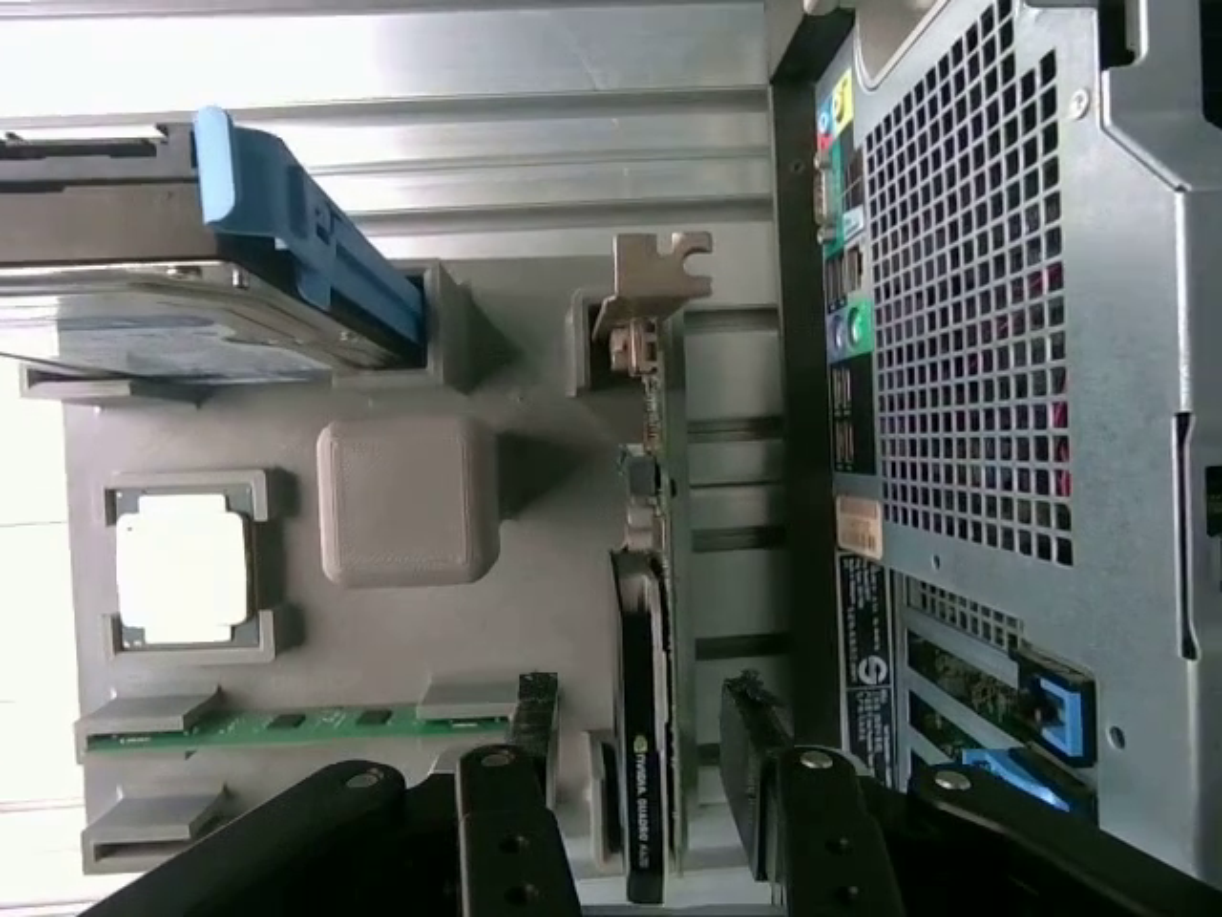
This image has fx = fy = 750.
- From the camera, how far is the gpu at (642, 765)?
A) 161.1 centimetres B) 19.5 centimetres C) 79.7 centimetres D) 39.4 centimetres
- B
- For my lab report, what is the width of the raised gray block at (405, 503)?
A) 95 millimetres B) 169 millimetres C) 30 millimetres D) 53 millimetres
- C
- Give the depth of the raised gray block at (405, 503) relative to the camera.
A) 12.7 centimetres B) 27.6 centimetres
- A
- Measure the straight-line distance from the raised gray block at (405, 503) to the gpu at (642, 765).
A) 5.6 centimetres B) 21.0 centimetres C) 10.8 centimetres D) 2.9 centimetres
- C
